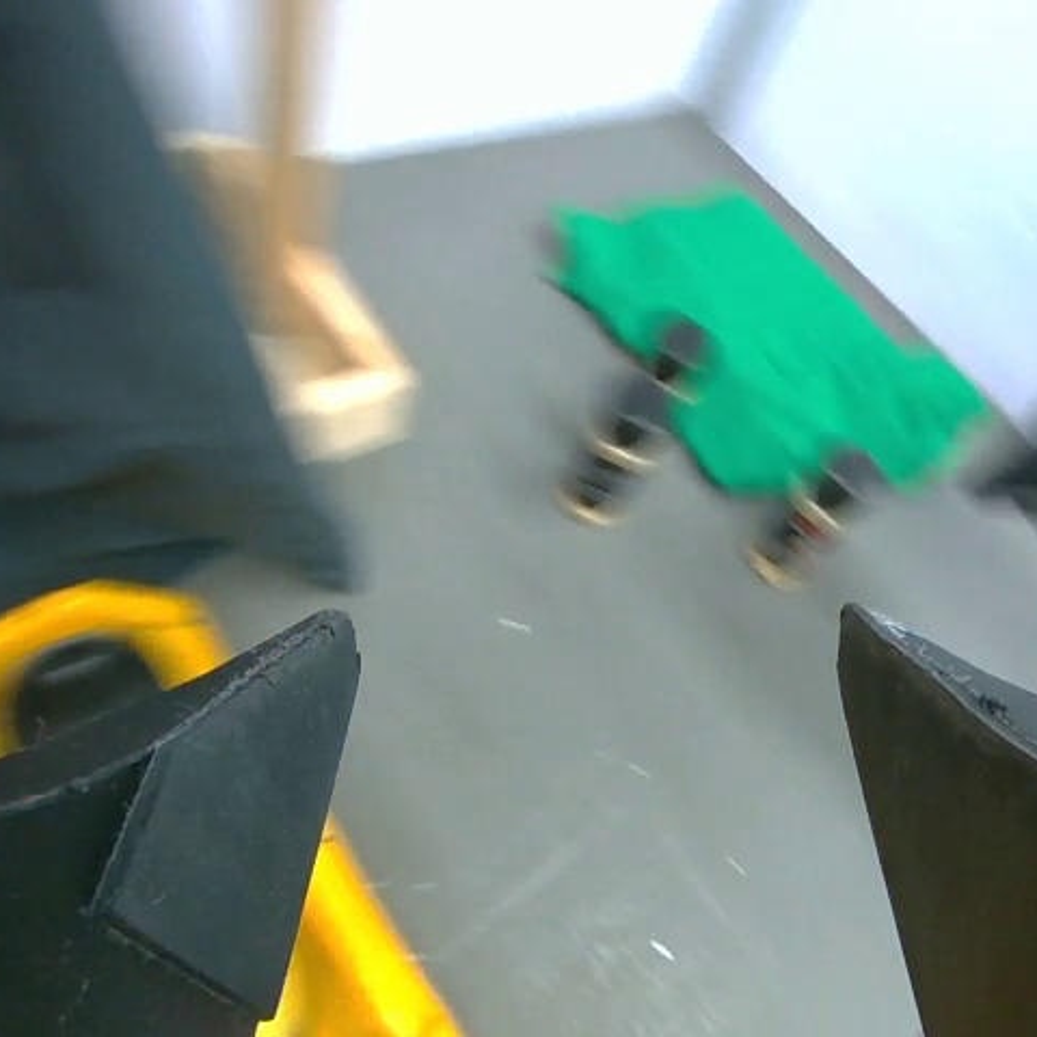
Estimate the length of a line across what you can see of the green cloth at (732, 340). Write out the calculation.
Real span ≈ 34.2 cm
Edges: (576, 210), (907, 485)
Span in the image = √((907 − 576)² + (485 − 210)²) = 430 px
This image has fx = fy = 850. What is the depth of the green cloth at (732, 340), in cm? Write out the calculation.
Depth = focal length × real span / span in the image = 850 × 34.2 / 430 = 67.6 cm
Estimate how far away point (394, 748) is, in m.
0.43
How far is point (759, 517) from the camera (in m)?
0.59
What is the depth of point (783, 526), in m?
0.53
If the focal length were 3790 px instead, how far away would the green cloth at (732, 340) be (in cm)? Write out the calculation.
Depth = focal length × real span / span in the image = 3790 × 34.2 / 430 = 301.4 cm
